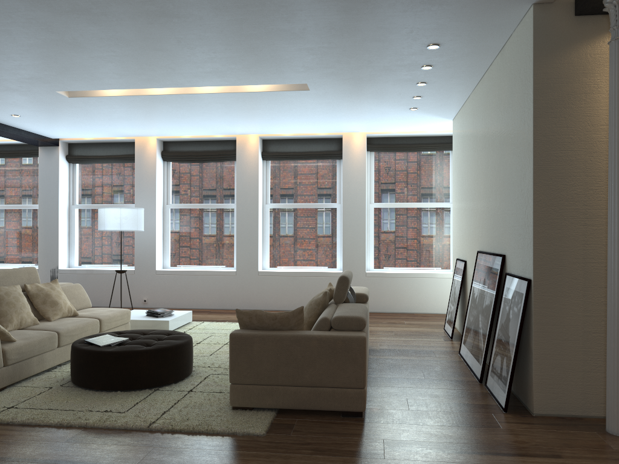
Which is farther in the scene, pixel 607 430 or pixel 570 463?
pixel 607 430

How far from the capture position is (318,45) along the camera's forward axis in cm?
478

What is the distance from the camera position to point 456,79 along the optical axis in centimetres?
581

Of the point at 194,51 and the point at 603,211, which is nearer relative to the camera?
the point at 603,211

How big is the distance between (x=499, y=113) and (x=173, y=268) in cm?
663

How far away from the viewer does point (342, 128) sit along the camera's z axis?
8.55 meters

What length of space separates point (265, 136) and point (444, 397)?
6066 mm

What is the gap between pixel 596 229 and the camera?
3.84m

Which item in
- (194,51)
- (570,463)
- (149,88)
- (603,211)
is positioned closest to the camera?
(570,463)

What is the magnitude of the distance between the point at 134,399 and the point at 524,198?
3.41 metres

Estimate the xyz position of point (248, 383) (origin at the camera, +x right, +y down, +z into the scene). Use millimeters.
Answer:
(-448, 1105, 3912)

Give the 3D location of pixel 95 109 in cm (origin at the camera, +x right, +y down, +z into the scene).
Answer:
(-290, -166, 726)

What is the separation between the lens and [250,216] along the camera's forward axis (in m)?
9.25

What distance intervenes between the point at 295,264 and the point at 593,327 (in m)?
6.09

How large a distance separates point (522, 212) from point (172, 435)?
3025 mm

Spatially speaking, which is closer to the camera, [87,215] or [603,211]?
[603,211]

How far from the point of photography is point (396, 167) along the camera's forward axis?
9321 millimetres

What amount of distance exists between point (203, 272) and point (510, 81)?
20.6 feet

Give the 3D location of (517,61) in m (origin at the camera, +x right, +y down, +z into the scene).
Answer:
(1.68, -1.38, 4.34)

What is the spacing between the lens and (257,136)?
9243 mm

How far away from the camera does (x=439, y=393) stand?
443 centimetres

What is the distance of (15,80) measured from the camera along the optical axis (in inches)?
232

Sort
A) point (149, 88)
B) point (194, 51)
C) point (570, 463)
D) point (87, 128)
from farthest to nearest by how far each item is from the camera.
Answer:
point (87, 128) > point (149, 88) > point (194, 51) > point (570, 463)
